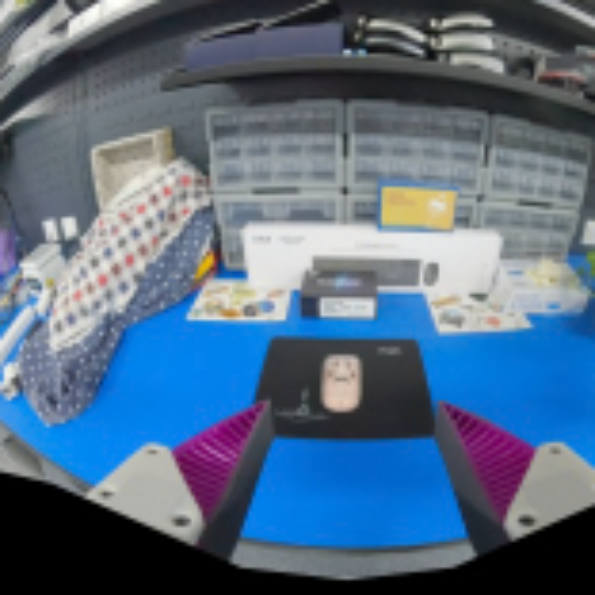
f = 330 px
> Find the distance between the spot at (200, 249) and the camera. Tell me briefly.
The depth of the spot at (200, 249) is 72.4 cm.
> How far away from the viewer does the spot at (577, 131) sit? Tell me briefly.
The distance between the lens and the spot at (577, 131) is 57.7 cm.
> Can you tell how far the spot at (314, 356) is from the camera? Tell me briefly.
Seen from the camera, the spot at (314, 356) lies at a depth of 56.1 cm.
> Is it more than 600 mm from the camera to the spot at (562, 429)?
no
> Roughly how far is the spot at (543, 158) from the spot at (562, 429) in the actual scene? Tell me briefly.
The distance separating the spot at (543, 158) and the spot at (562, 429) is roughly 55.2 cm.
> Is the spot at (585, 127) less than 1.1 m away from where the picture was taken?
yes
